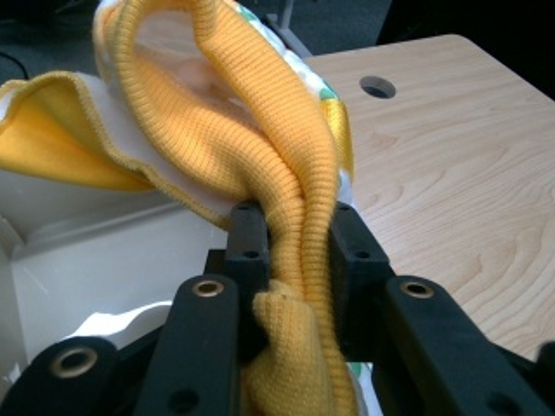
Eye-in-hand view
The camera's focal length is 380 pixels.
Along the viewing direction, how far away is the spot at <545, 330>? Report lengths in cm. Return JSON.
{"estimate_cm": 32.7}
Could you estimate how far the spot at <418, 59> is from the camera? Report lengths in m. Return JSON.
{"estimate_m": 0.565}
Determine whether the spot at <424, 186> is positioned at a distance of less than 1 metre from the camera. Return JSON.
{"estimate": true}
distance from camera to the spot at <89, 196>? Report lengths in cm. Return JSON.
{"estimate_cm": 28.4}
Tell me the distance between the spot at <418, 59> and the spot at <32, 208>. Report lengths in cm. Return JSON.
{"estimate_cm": 53.7}
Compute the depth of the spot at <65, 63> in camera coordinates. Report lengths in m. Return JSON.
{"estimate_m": 1.390}
